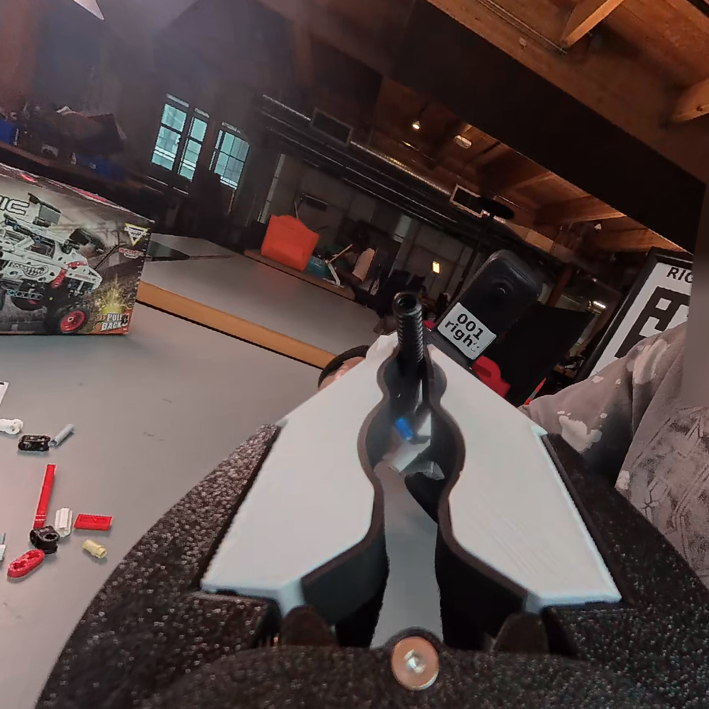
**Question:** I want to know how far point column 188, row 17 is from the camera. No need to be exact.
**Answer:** 4.5 m

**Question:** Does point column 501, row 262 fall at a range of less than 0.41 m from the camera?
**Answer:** yes

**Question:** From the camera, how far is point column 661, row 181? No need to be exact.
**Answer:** 3.9 m

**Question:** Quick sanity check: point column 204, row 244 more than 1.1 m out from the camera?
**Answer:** yes

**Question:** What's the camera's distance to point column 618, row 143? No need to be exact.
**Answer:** 3.8 m

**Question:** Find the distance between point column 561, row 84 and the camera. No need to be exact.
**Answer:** 3.7 m

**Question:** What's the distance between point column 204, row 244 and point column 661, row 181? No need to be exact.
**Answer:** 4.4 m

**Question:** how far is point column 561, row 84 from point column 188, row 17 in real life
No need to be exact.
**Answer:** 3.5 m

